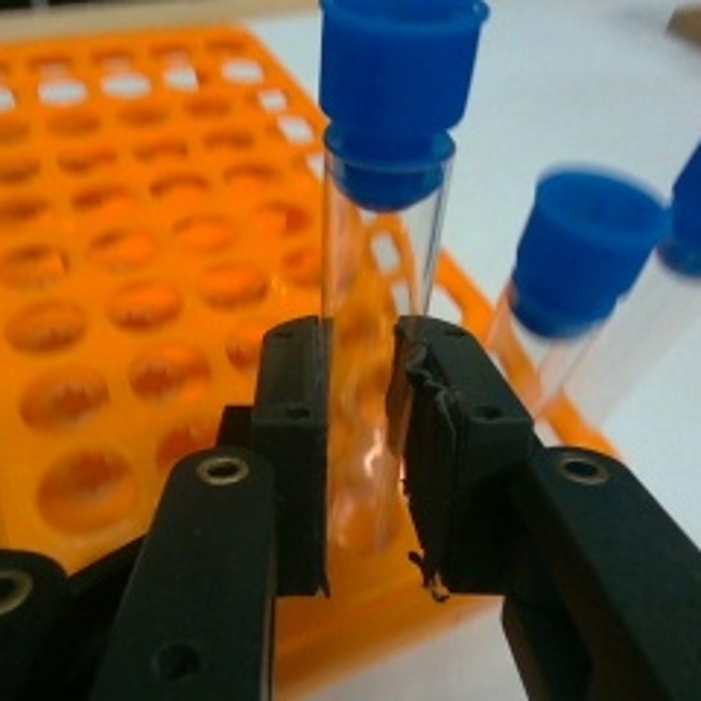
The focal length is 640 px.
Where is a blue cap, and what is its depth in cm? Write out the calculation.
Position in the image: (597, 223)
Edges: (521, 237), (635, 273)
Apparent size = sqrt((635 - 521)^2 + (273 - 237)^2) = 120 px
True size: about 1.4 cm
Distance = focal length * true size / apparent size = 640 * 1.4 / 120 = 7.5 cm
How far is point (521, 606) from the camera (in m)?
0.075
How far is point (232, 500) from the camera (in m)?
0.068
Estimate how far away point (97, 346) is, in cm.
14.4
